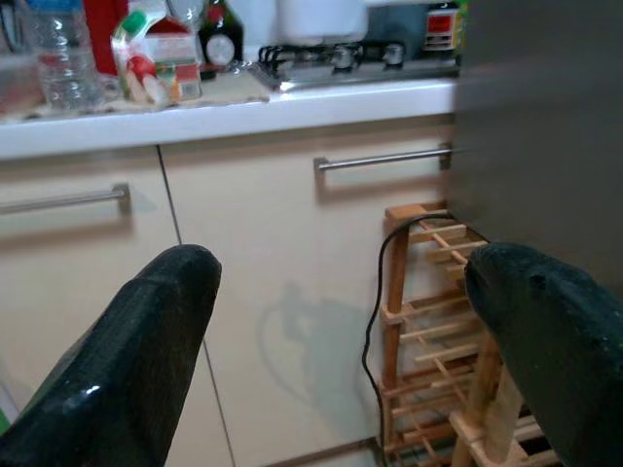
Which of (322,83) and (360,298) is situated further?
(360,298)

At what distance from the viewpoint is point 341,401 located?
75.6cm

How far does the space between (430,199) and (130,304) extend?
1.824 feet

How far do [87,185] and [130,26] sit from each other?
0.192 meters

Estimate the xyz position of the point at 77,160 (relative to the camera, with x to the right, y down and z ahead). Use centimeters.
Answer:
(-26.4, -7.9, 44.8)

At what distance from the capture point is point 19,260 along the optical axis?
490mm

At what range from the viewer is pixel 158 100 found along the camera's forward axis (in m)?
0.464

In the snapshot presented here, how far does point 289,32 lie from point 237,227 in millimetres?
500

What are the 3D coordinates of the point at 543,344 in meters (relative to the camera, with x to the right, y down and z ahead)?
(0.045, 0.022, 0.074)

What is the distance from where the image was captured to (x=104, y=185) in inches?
18.46

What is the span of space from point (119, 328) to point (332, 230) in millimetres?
508

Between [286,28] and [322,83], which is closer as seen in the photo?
[322,83]

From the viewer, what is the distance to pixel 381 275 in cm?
59.8

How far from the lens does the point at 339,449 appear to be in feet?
2.834

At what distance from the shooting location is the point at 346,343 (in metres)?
0.678

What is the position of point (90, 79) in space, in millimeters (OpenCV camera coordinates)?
(-250, -173, 450)

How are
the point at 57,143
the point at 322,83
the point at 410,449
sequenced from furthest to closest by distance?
the point at 410,449
the point at 322,83
the point at 57,143

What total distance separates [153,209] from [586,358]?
49.9cm

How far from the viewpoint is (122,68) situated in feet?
1.550

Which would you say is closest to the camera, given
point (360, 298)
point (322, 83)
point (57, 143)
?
point (57, 143)

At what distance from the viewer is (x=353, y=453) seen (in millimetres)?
883

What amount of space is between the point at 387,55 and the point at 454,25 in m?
0.341

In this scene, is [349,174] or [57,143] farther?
[349,174]
